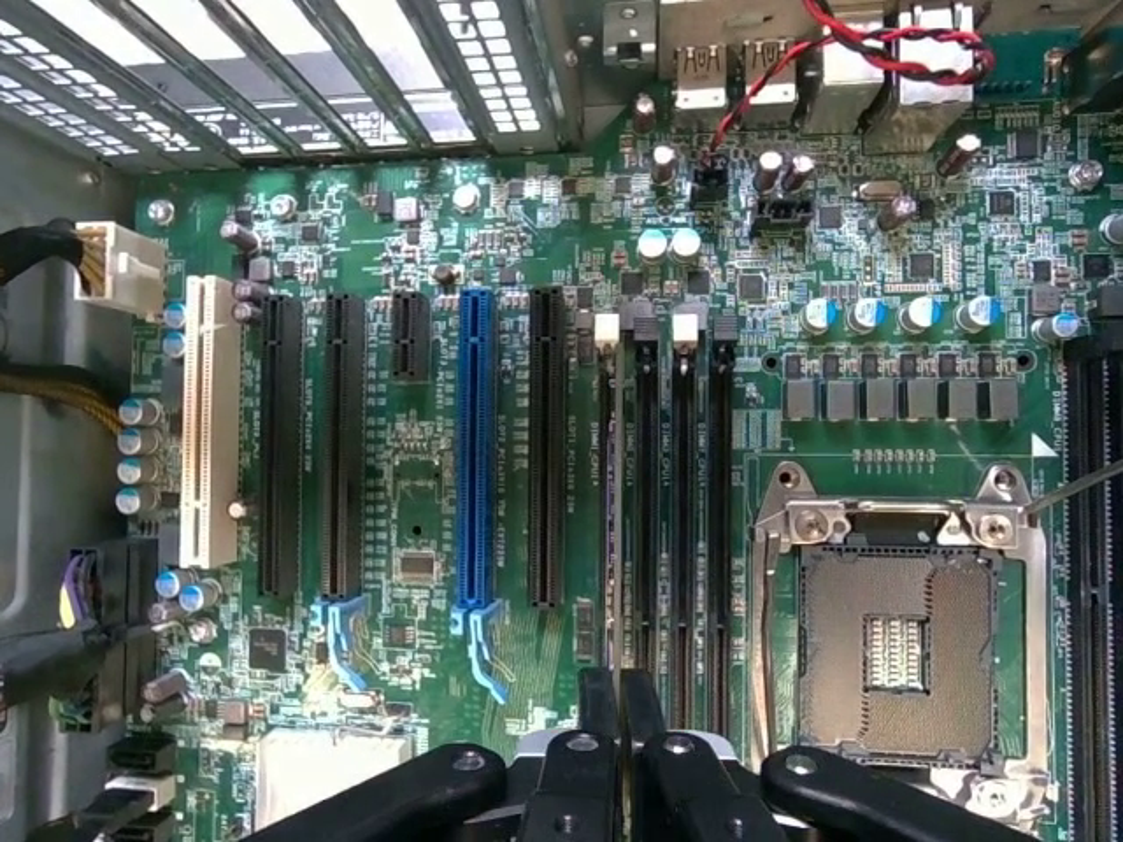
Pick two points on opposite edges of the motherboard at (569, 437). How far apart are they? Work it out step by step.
Actual span ≈ 27.8 cm
Endpoints: (127, 437), (1101, 437)
Apparent span = 1101 - 127 = 974 px
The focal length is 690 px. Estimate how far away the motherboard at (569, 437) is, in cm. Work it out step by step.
Depth = focal length · actual span / apparent span = 690 · 27.8 / 974 = 19.7 cm
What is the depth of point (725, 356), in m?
0.185
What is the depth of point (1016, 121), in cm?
18.8
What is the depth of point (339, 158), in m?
0.211
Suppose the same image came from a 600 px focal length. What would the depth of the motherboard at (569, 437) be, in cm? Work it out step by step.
Depth = focal length · actual span / apparent span = 600 · 27.8 / 974 = 17.1 cm
